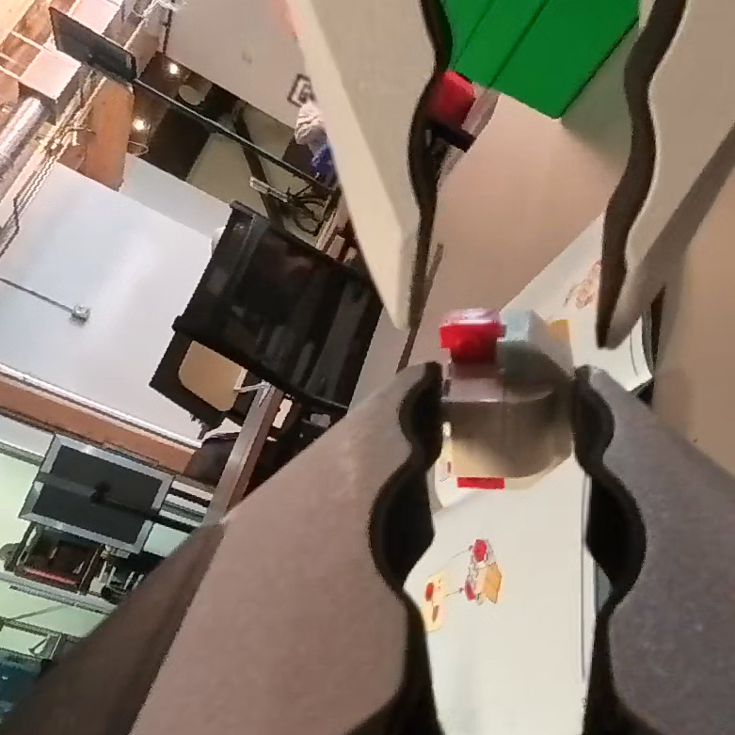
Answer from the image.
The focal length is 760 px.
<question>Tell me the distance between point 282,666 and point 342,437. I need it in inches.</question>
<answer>Approximately 1.6 in.</answer>
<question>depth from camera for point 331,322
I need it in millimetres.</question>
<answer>It's roughly 2394 mm from the lens.</answer>
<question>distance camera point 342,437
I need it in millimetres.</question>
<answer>About 113 mm from the camera.</answer>
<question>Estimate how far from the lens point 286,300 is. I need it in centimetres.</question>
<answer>Close to 233.9 cm.</answer>
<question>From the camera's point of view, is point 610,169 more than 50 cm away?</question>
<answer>No</answer>
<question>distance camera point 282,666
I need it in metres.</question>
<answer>0.076 m from the camera.</answer>
